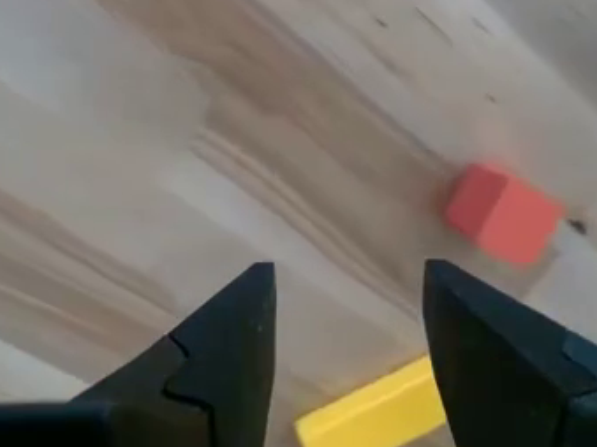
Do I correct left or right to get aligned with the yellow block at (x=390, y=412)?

Right.

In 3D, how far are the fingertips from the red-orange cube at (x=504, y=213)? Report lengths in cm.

13.3 cm.

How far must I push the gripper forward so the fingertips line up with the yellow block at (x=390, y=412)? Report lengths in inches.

4.3 in.

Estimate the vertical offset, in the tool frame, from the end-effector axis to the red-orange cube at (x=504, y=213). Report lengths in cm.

3.2 cm down.

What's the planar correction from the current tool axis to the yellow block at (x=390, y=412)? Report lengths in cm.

2.9 cm right; 12.9 cm down.

